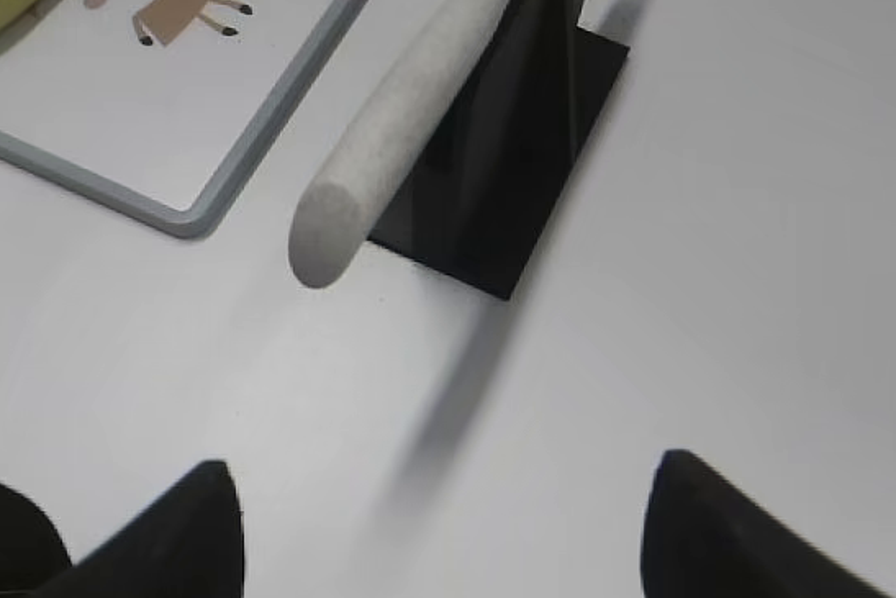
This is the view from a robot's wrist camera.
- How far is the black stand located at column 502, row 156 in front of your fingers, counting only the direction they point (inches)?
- 9.7 inches
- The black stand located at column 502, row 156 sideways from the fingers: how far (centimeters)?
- Right: 2.7 centimeters
